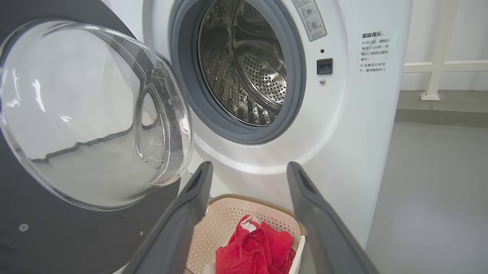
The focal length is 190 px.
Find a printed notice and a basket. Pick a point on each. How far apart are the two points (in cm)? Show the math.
Printed notice: at (309, 16), depth: about 25.5 cm
Basket: at (229, 206), depth: about 57.2 cm
Gap in the image plane: about 38.1 cm
Depth gap = 57.2 - 25.5 = 31.7 cm
Distance = sqrt(gap in the image plane^2 + depth gap^2) = sqrt(38.1^2 + 31.7^2) = 49.6 cm
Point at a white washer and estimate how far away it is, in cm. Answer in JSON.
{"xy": [334, 136], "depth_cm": 30.9}
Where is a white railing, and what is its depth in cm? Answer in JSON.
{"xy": [441, 66], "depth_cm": 81.8}
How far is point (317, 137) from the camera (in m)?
0.34
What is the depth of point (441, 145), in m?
0.72
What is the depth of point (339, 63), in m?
0.26
